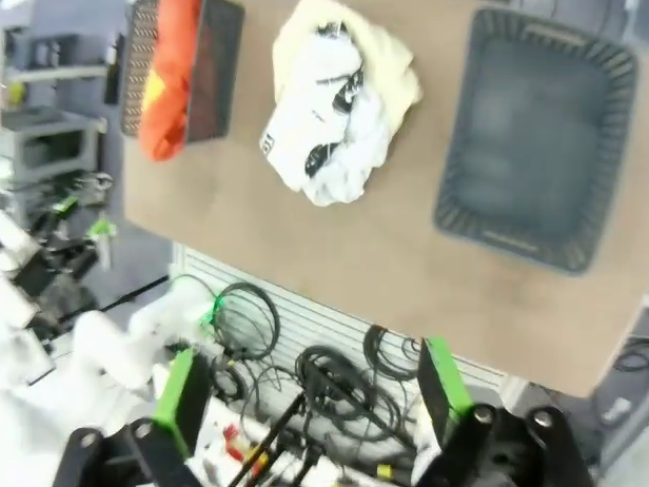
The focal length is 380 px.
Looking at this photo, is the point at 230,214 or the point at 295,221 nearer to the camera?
the point at 295,221

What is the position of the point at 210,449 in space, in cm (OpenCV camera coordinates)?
(-40.6, 72.5, 117.9)

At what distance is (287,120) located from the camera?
597 mm

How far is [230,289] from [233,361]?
0.684 ft

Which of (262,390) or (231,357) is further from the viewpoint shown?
(262,390)

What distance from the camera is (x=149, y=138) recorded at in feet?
1.998

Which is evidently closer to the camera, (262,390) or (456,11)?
(456,11)

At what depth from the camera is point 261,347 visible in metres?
1.078

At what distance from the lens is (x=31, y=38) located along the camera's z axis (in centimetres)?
185.7

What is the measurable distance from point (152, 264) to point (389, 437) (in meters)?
1.975

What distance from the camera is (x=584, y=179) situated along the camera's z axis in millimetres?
475

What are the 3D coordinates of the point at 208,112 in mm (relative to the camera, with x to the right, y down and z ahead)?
(-216, -245, 663)

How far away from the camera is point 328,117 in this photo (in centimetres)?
55.1

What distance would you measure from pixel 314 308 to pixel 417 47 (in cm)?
64.8

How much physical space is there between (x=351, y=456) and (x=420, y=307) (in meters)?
0.657

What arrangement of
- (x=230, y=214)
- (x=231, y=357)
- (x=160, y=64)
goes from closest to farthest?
1. (x=160, y=64)
2. (x=230, y=214)
3. (x=231, y=357)

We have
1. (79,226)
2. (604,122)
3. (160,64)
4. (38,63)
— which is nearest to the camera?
(604,122)

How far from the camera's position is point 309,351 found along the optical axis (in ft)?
3.217

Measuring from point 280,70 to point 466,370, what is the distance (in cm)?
73.5

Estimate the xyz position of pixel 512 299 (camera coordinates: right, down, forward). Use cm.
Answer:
(31.3, 9.2, 58.1)

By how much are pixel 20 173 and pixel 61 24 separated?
1.598 metres

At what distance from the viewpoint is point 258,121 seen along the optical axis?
0.702 m

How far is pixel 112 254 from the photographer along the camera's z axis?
101.48 inches
